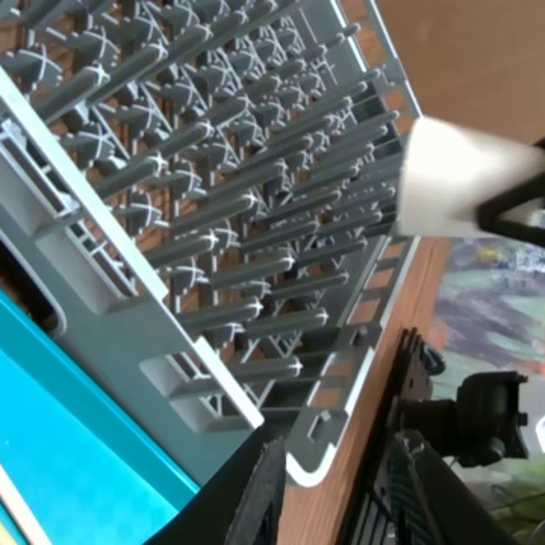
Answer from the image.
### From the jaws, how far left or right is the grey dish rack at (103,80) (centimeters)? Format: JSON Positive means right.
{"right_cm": -12}

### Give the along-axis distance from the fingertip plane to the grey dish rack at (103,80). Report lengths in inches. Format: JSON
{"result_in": 8}

